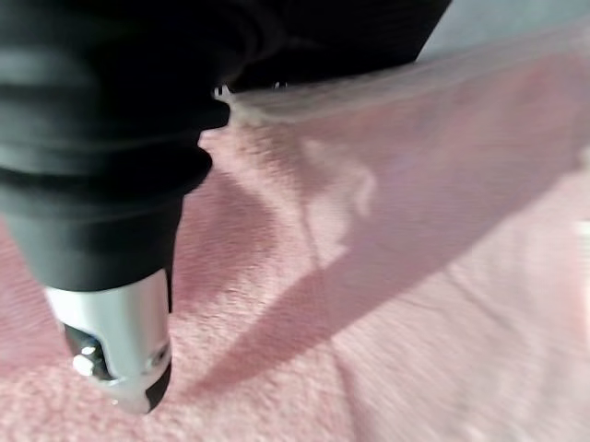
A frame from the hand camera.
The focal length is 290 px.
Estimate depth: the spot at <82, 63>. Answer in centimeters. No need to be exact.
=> Roughly 5cm from the viewpoint.
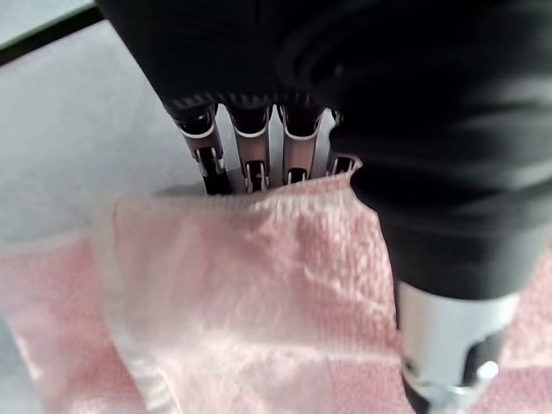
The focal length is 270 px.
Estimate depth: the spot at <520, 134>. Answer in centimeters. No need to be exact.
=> Roughly 5cm from the viewpoint.
